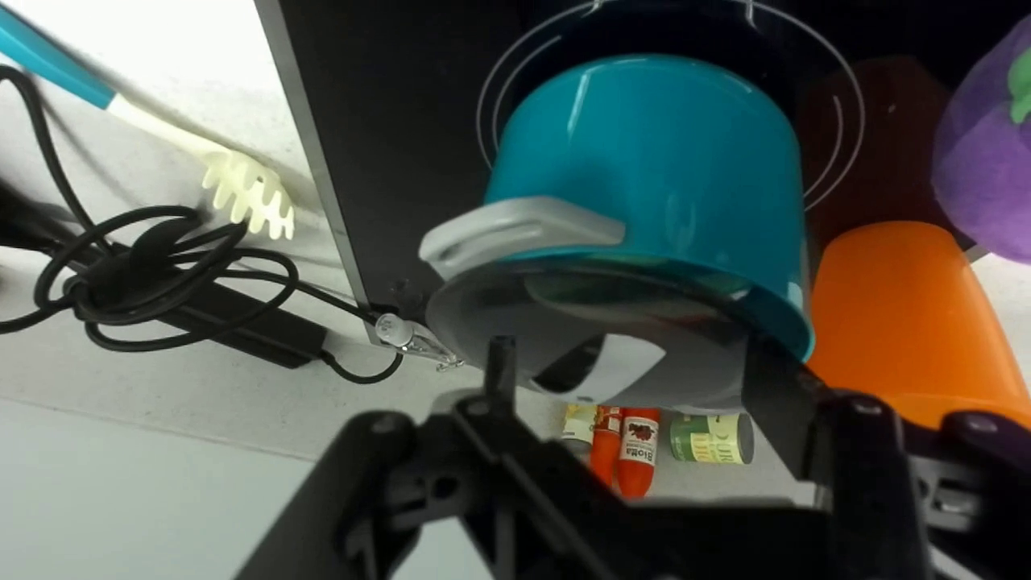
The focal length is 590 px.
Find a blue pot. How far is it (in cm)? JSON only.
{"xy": [646, 139], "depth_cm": 16.1}
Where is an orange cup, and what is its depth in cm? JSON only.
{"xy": [911, 339], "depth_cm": 20.5}
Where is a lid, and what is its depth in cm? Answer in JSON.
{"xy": [621, 329], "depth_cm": 16.7}
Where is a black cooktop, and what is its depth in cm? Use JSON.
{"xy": [384, 61], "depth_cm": 21.3}
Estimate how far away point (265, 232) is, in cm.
36.2
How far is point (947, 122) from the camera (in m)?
0.161
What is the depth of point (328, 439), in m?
0.525
